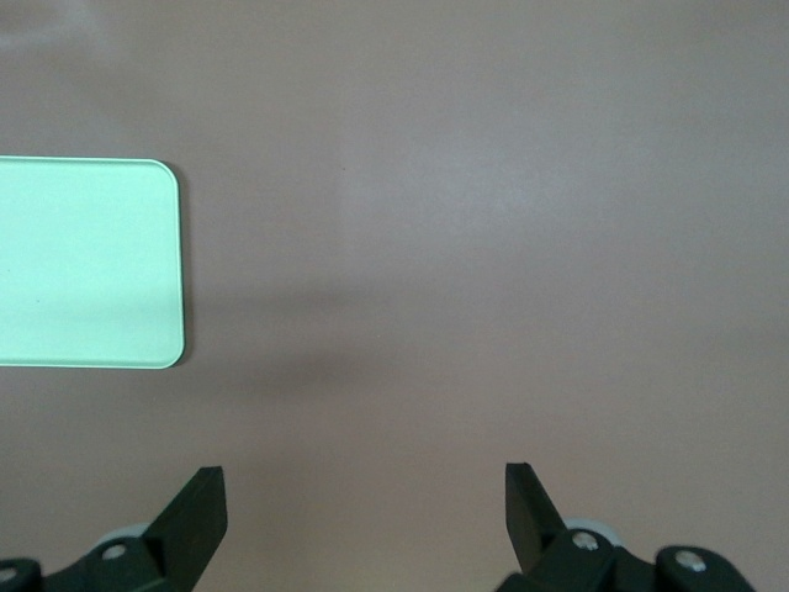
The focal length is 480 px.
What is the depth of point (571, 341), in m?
0.621
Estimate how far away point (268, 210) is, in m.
0.600
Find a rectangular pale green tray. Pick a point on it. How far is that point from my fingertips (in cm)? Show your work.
Where the fingertips would meet: at (366, 471), depth ~ 16.4 cm
Rectangular pale green tray: at (91, 296), depth ~ 61.3 cm
Ahead = object depth - fingertip depth = 61.3 - 16.4 = 44.9 cm
Right of the fingertips ~ -38.5 cm
Down from the fingertips ~ -6.2 cm
Total distance = sqrt(ahead**2 + right**2 + down**2) = sqrt(44.9**2 + (-38.5)**2 + (-6.2)**2) = 59.5 cm
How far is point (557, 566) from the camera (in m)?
0.096
